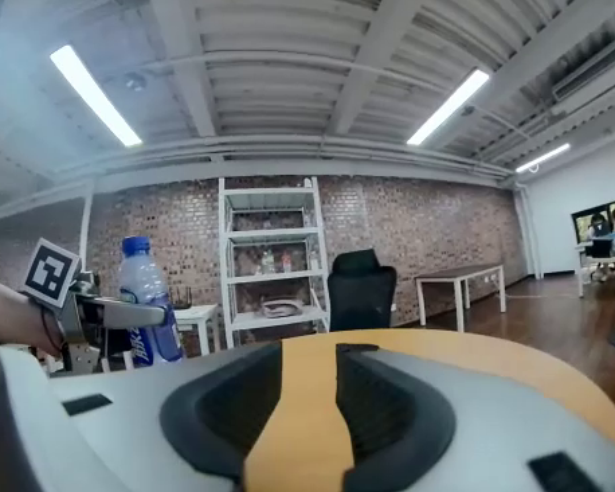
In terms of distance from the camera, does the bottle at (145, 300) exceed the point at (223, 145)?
No.
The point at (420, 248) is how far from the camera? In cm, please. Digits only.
300.9
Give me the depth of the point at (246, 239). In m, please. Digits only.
2.173
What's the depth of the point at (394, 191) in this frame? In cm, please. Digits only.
307.9
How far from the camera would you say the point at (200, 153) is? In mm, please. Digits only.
2257
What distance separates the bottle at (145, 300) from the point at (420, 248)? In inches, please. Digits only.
135.6
